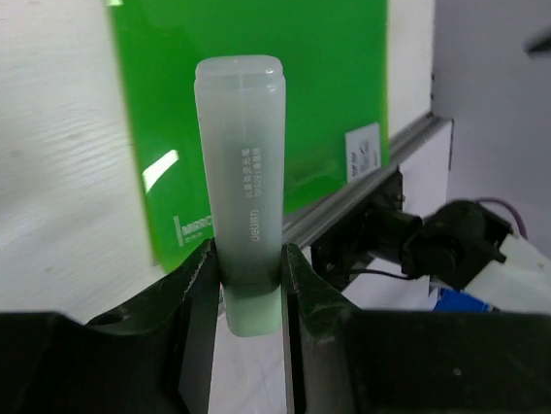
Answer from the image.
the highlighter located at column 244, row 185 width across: 0.023 meters
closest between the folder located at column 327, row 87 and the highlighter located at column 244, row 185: The highlighter
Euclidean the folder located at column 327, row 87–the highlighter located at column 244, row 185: 0.274 meters
